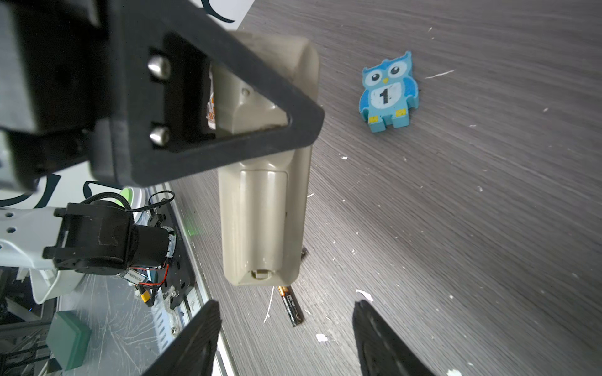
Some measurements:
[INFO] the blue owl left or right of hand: right
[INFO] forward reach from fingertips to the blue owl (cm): 16.6
